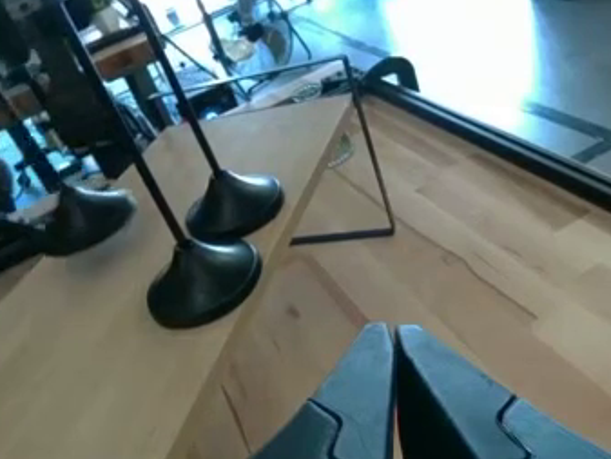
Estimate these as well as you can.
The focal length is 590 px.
pixel <205, 37> camera distance ... 356 cm
pixel <610, 135> distance to camera ... 210 cm
pixel <8, 187> observed depth ... 185 cm
relative depth pixel <441, 89> wrt pixel <426, 189> ... 224 cm
real distance pixel <610, 135> to pixel <441, 89> ... 95 cm
pixel <109, 267> camera depth ... 40 cm
distance from camera to pixel <182, 347> ... 30 cm
range pixel <182, 347> to pixel <109, 267> ... 12 cm
